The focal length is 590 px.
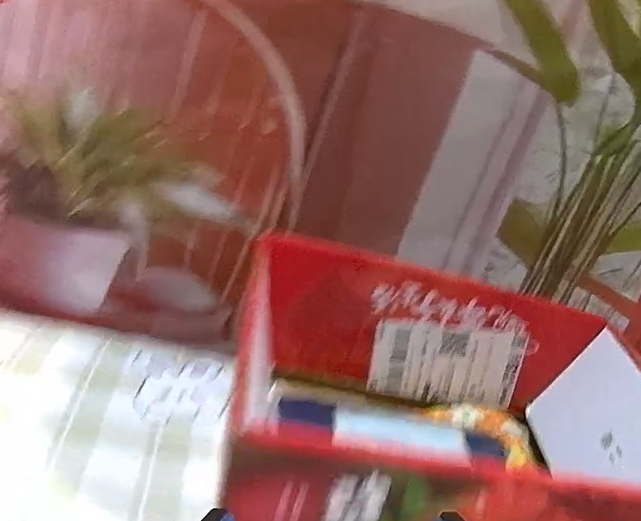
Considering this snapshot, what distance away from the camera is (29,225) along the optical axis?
535mm

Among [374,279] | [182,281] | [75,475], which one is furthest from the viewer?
[182,281]

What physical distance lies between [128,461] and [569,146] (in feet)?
1.52

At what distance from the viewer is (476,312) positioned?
0.45m

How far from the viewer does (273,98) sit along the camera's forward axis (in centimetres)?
49.1

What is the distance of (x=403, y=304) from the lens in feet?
1.48

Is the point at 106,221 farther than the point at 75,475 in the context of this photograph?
Yes

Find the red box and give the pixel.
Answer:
(446,482)

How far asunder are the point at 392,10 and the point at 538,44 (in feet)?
0.43

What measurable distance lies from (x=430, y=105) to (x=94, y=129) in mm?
299

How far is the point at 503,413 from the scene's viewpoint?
0.46 meters

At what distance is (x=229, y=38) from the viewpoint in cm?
46.9

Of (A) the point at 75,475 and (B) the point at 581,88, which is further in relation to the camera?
(B) the point at 581,88

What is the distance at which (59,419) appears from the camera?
1.252ft

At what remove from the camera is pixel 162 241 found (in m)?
0.54

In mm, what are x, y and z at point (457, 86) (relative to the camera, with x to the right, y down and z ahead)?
(117, -155, 489)

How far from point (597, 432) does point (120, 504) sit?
1.147ft

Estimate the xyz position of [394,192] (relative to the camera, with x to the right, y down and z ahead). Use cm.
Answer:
(6.7, -6.3, 53.6)
